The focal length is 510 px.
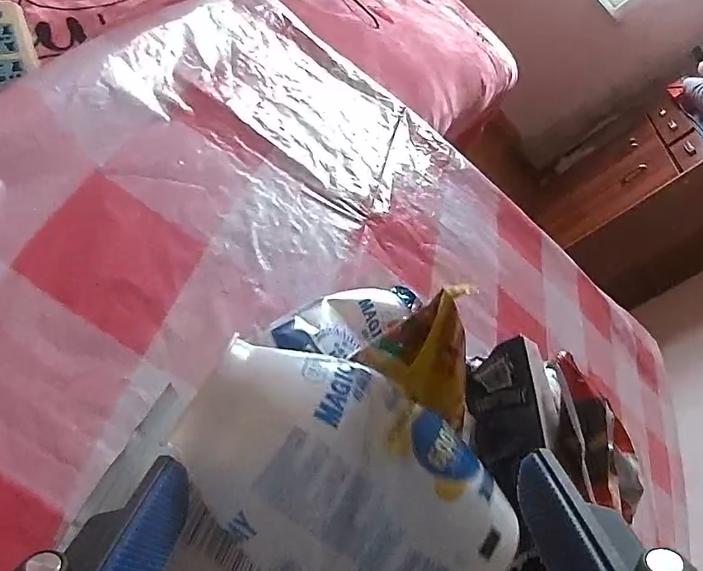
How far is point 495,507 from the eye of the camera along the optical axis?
0.115m

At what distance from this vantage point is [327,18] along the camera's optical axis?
596mm

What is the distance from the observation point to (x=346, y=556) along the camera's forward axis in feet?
0.356

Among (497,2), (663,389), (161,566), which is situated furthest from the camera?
(497,2)

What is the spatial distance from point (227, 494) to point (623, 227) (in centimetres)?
153.2

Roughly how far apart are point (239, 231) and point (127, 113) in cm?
7.4

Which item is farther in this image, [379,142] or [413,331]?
[379,142]

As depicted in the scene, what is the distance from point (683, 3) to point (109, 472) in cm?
264.9

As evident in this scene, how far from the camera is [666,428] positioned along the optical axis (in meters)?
0.427

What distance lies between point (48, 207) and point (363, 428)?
5.18 inches

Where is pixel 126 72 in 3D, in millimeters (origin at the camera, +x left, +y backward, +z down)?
(103, -203, -100)

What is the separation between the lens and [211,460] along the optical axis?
0.110m

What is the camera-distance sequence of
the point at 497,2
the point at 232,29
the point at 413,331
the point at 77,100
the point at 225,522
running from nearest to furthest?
1. the point at 225,522
2. the point at 413,331
3. the point at 77,100
4. the point at 232,29
5. the point at 497,2

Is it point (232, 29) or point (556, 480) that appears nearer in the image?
point (556, 480)

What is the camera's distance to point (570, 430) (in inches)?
7.07

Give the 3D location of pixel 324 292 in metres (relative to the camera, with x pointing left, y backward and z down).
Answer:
(0.012, -0.220, 0.003)

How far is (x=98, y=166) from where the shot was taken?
176 mm

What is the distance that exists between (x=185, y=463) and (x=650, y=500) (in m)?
0.387

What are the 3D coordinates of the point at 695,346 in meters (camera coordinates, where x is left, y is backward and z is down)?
(-0.906, -1.104, 0.142)

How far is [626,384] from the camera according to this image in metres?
0.401

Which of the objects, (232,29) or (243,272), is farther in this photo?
(232,29)

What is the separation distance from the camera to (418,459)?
0.117 meters

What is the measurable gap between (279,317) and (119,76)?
13.3 cm
